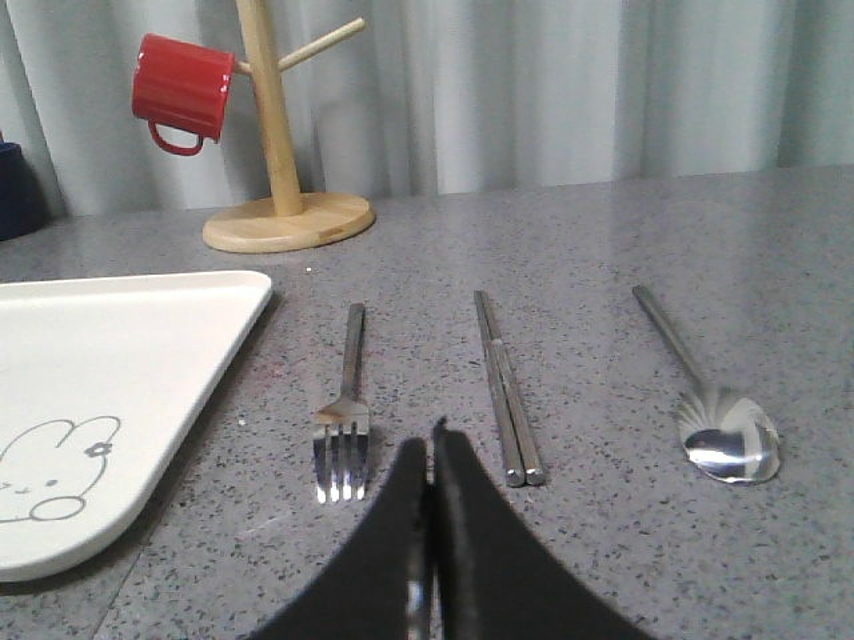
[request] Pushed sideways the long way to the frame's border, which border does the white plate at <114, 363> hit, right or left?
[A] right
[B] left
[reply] A
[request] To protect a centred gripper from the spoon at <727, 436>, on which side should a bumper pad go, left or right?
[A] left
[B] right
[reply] B
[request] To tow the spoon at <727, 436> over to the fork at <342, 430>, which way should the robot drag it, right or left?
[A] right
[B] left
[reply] B
